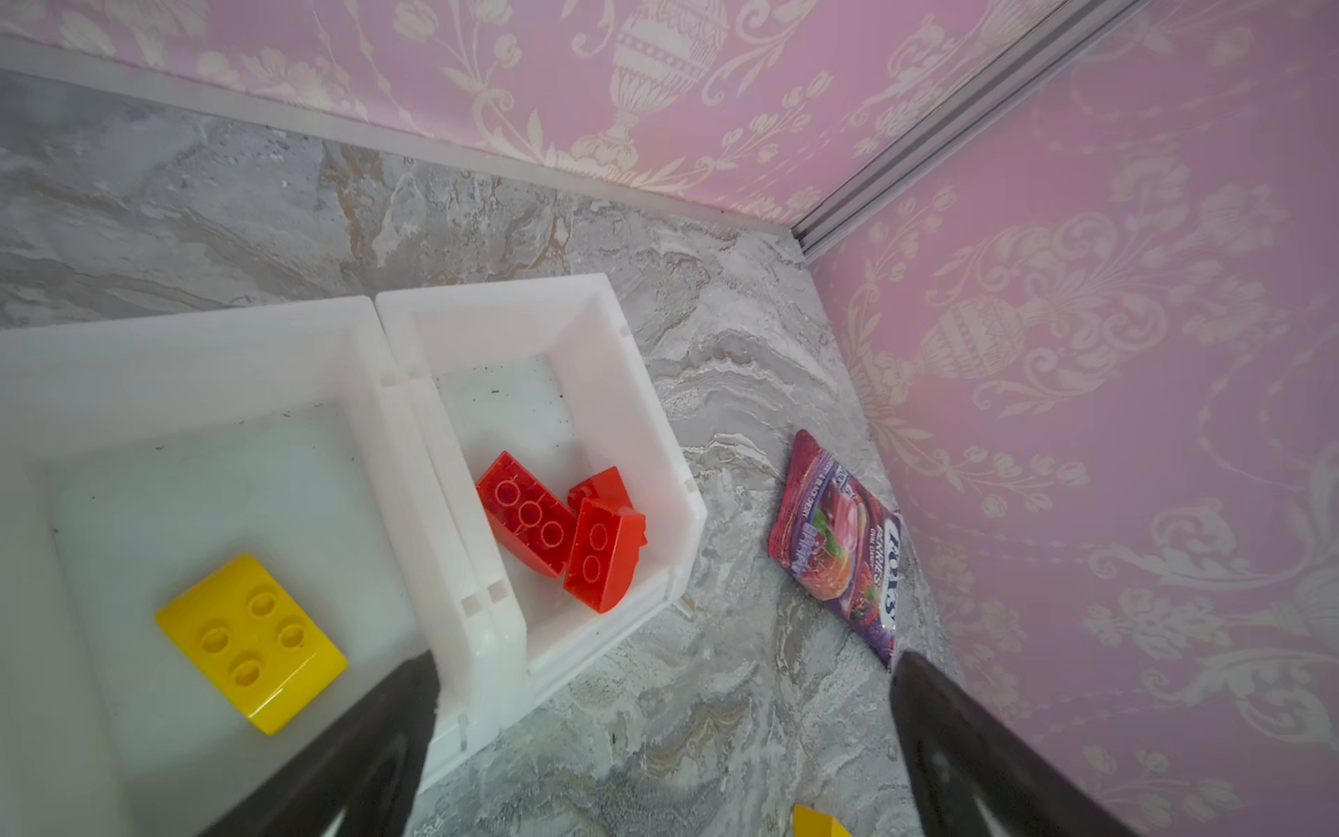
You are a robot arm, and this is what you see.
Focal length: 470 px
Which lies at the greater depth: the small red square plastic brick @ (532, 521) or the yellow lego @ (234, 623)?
small red square plastic brick

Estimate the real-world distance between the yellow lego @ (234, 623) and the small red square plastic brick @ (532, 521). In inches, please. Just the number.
5

